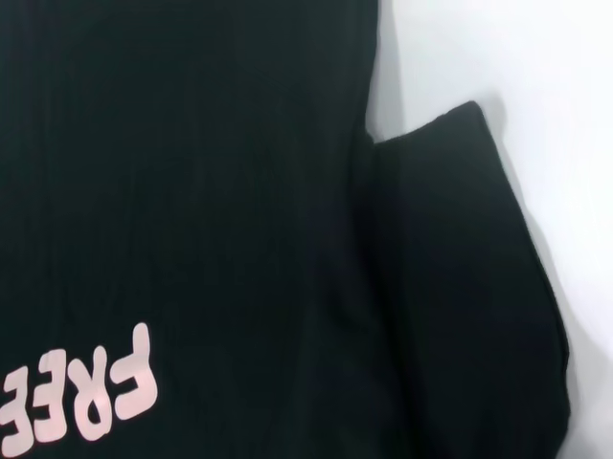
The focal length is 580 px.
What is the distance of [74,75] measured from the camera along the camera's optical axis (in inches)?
16.50

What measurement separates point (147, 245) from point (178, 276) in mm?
35

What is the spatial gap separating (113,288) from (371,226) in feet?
0.58

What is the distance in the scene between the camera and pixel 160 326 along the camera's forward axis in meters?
0.31

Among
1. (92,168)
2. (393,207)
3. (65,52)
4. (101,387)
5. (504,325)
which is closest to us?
(504,325)

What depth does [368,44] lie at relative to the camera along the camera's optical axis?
0.27 meters

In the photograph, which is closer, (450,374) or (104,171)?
(450,374)

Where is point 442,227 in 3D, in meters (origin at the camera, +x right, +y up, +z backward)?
(0.051, 0.001, -0.226)

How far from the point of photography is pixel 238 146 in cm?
30.5

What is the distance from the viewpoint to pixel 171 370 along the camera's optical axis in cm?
30.0

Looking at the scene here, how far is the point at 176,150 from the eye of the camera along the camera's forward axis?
1.099 ft

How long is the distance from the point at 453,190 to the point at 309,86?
9.6 cm

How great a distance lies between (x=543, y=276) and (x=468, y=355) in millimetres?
38

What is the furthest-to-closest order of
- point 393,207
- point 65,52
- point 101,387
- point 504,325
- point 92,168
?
point 65,52, point 92,168, point 101,387, point 393,207, point 504,325

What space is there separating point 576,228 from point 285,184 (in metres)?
0.13

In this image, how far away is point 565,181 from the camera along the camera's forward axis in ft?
0.68

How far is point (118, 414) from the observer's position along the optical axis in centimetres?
31.8

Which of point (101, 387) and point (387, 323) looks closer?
point (387, 323)

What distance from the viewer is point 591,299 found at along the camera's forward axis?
0.637 ft

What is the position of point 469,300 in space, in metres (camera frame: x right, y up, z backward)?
(0.058, -0.026, -0.214)

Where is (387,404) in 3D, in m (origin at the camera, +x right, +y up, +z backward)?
(0.028, -0.066, -0.220)

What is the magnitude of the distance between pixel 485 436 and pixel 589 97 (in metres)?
0.12

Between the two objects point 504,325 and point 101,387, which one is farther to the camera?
point 101,387
